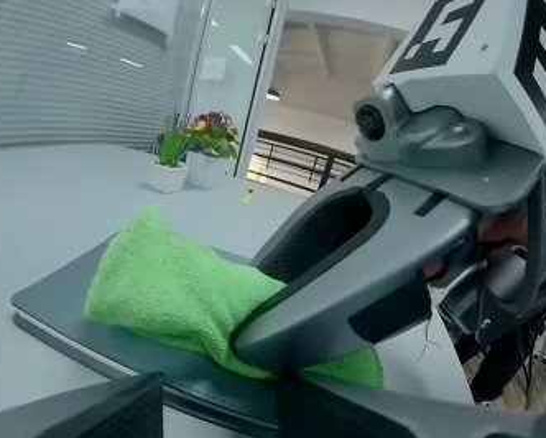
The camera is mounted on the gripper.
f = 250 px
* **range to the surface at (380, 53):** 139.8 inches.
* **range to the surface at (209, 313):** 3.9 inches.
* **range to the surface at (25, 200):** 8.6 inches.
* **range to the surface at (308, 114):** 163.9 inches.
